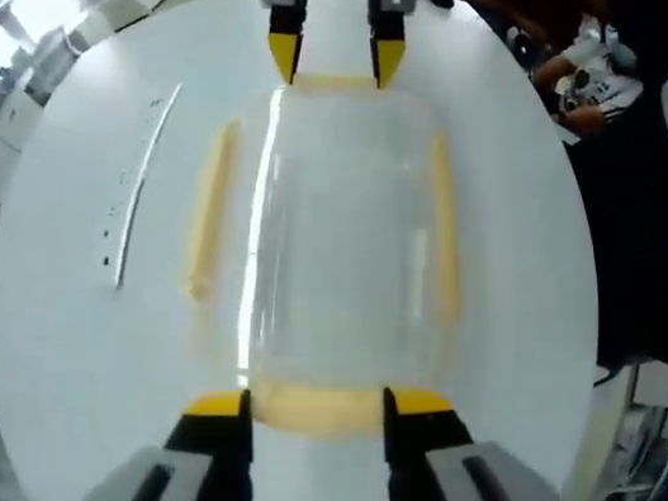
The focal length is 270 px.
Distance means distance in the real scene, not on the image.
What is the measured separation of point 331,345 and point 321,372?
0.024m

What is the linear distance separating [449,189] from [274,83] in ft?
0.779

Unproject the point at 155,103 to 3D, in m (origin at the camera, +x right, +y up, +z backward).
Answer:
(-0.250, 0.218, -0.276)

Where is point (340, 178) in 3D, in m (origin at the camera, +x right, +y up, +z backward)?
(0.006, 0.067, -0.241)

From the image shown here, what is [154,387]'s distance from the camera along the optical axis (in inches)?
7.33

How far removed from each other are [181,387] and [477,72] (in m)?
0.549

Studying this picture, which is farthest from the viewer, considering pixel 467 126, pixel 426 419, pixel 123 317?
pixel 467 126

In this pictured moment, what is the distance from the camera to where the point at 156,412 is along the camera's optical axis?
0.588ft

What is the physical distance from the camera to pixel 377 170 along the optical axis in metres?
0.244

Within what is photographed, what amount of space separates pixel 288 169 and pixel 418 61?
10.28 inches

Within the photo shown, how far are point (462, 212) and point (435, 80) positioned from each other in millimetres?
197

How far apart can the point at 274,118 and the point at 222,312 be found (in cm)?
20.6

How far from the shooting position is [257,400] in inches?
3.95

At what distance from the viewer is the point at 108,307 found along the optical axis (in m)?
0.204

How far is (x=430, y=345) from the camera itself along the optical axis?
204mm

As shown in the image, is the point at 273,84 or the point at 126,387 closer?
the point at 126,387

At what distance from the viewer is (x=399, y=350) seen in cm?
20.3

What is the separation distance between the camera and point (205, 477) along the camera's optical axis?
0.045 meters

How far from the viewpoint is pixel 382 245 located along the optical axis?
225 mm

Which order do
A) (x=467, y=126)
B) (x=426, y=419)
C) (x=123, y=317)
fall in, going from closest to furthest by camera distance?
(x=426, y=419), (x=123, y=317), (x=467, y=126)

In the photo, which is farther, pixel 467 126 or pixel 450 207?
pixel 467 126

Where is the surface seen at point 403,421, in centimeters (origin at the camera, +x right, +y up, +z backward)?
(2.6, -5.9, -7.8)

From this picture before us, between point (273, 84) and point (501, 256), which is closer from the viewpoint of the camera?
point (501, 256)
